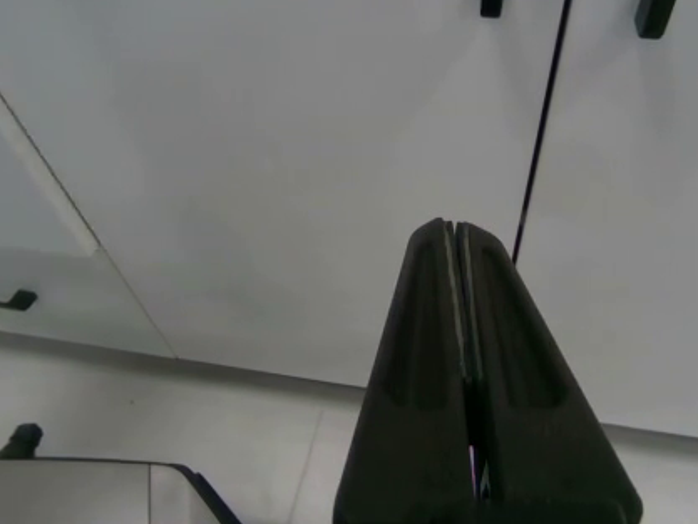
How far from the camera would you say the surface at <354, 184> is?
39.2 cm

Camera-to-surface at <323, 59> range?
31.6 cm

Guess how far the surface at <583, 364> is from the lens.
51.1 cm

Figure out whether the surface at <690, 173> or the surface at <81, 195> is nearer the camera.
The surface at <690, 173>

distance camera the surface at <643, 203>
34.0 cm

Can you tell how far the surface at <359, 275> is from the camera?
47.9 cm

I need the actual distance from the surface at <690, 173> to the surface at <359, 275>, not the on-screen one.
26.9 cm

